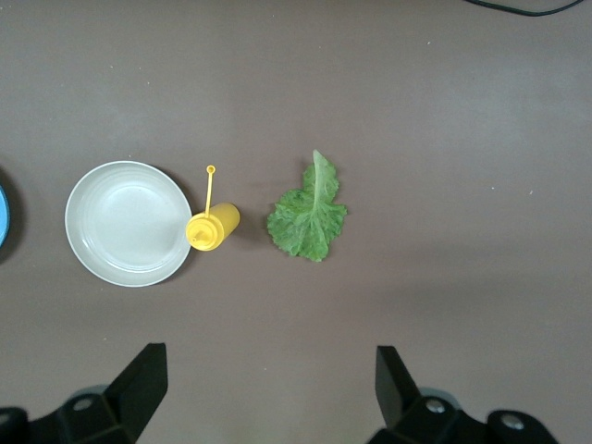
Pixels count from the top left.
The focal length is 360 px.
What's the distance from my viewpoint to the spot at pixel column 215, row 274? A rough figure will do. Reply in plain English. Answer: The picture puts the spot at pixel column 215, row 274 at a depth of 591 mm.
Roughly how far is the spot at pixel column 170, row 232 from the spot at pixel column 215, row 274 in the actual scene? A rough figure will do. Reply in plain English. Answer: The estimated distance from the spot at pixel column 215, row 274 to the spot at pixel column 170, row 232 is 99 mm.
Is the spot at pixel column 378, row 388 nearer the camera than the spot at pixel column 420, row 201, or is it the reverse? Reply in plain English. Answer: Between the spot at pixel column 420, row 201 and the spot at pixel column 378, row 388, the nearer to the camera turns out to be the spot at pixel column 378, row 388.
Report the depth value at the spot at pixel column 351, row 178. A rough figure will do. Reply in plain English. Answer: Measured from the camera, the spot at pixel column 351, row 178 is 570 mm away.
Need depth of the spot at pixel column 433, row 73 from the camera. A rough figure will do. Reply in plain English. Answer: The distance between the lens and the spot at pixel column 433, row 73 is 547 mm.
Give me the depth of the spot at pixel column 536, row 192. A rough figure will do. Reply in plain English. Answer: The distance between the lens and the spot at pixel column 536, row 192 is 578 mm.
